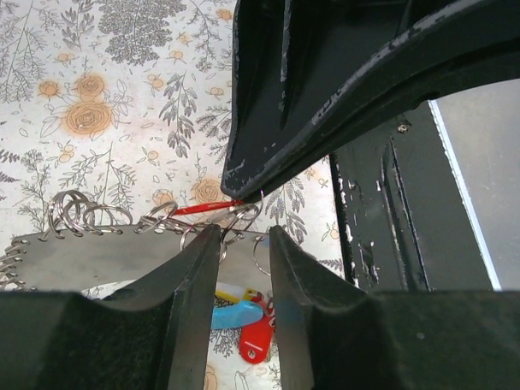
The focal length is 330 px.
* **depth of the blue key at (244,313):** 0.22 meters.
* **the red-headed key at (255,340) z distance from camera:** 0.23 meters.
